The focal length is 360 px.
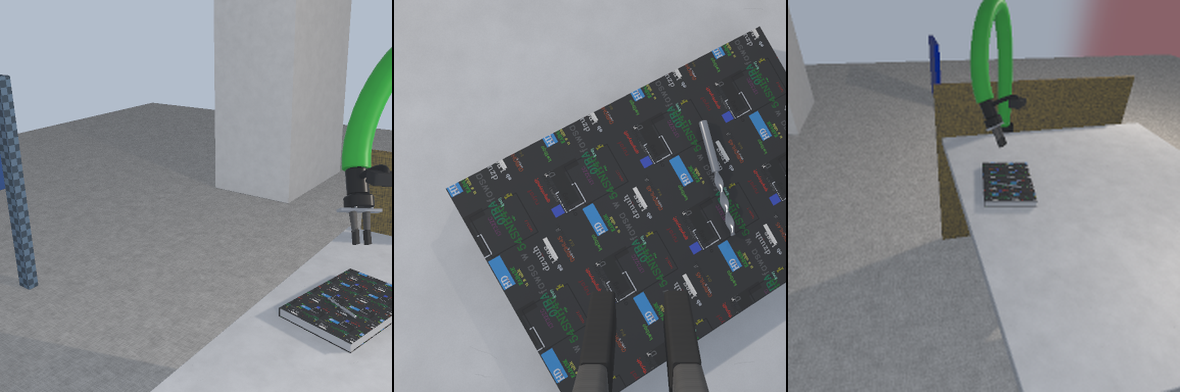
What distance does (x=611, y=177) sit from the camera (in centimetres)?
22.4

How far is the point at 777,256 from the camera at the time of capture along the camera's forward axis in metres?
0.218

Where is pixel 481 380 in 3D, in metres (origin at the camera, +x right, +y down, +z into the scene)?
(-0.066, 0.115, 0.233)

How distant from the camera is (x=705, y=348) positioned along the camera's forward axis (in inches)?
9.14

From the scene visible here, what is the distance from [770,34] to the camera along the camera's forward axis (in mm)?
250

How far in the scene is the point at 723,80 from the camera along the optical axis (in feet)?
0.748

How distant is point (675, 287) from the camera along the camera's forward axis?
8.57 inches

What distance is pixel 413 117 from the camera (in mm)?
247

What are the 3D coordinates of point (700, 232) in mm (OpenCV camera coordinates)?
(71, 23, 220)

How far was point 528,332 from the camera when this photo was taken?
0.217m

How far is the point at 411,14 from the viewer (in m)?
0.253
